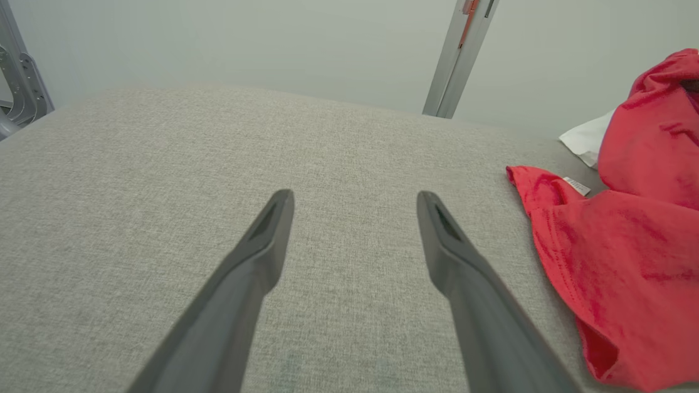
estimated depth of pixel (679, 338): 15 centimeters.
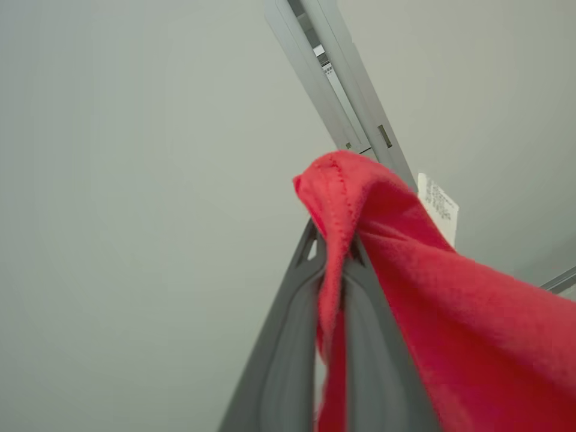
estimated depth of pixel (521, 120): 38 centimeters.
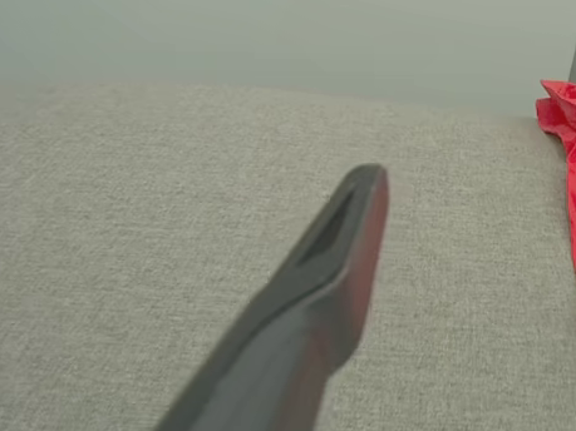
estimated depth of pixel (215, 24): 76 centimeters.
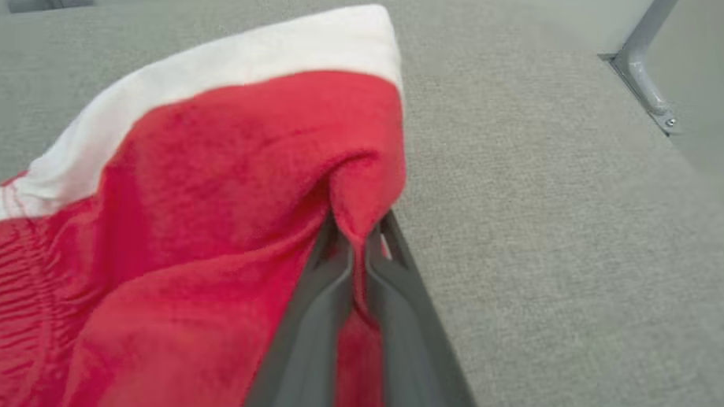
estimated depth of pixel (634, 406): 15 centimeters.
